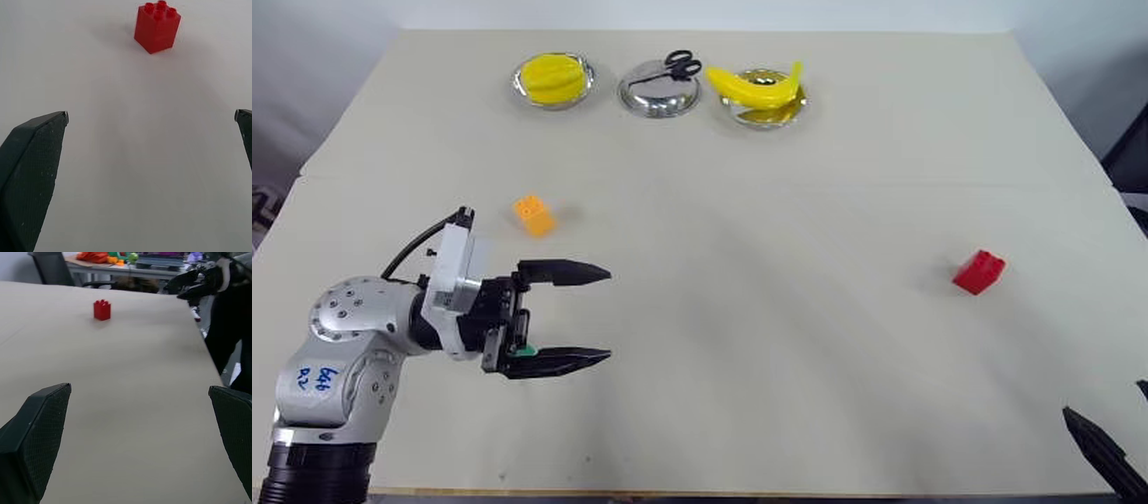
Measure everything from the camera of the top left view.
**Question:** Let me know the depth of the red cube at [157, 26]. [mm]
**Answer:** 233 mm

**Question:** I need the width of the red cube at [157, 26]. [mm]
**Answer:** 42 mm

